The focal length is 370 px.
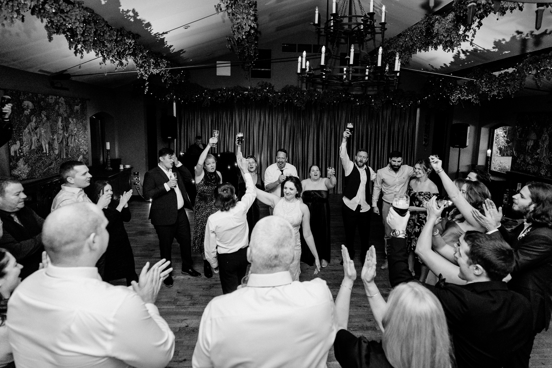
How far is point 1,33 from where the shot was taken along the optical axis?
3652mm

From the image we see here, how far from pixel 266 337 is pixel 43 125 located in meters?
5.66

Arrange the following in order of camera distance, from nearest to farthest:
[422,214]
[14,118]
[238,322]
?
[238,322] < [422,214] < [14,118]

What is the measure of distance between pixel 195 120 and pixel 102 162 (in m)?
2.69

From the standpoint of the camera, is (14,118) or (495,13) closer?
(495,13)

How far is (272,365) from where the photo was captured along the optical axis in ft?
4.31

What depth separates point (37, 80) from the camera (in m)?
5.36

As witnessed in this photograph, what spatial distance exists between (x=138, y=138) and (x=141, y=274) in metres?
7.64

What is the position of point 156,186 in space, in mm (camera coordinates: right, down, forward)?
(-1245, 28, 3861)

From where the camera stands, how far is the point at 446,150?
9500 millimetres

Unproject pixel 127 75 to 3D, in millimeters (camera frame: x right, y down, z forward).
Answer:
(-2902, -2119, 7270)

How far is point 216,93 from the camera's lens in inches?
331

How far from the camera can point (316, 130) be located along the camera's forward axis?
10.3 m

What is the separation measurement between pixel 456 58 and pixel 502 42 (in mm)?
1543

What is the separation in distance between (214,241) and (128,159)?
20.8ft

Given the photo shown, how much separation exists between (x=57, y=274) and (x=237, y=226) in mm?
1788

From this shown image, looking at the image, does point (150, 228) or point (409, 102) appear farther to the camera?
point (409, 102)

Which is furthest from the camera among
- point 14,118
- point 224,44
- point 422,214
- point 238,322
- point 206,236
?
point 224,44

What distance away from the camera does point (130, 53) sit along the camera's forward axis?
15.9 feet

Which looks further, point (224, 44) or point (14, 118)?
point (224, 44)

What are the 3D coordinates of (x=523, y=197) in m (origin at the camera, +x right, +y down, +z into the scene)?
(1.56, 0.08, 2.34)

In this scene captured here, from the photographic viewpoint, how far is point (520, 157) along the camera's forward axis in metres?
8.03

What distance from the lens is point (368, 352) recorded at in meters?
1.34
